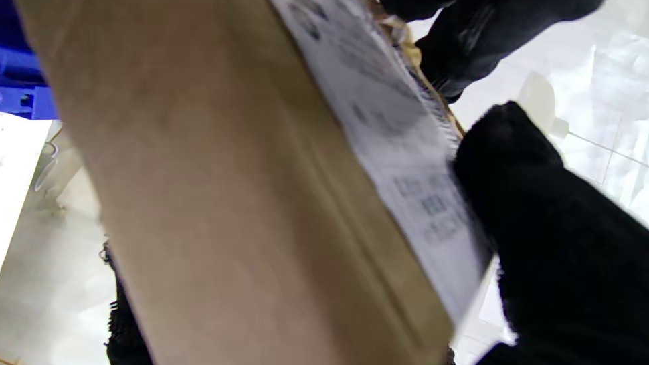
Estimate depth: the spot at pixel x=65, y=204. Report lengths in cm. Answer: 56.7 centimeters
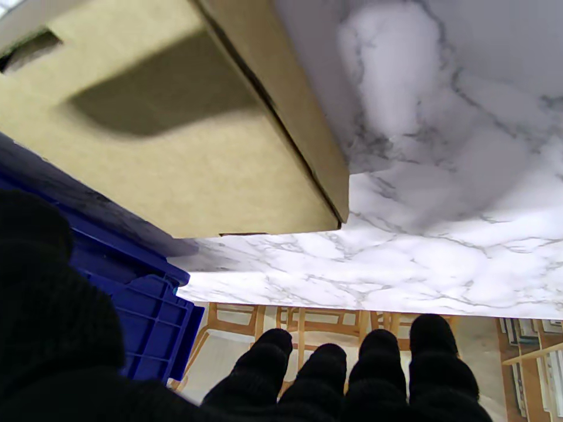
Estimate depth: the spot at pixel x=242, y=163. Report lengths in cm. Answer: 11.1 centimeters
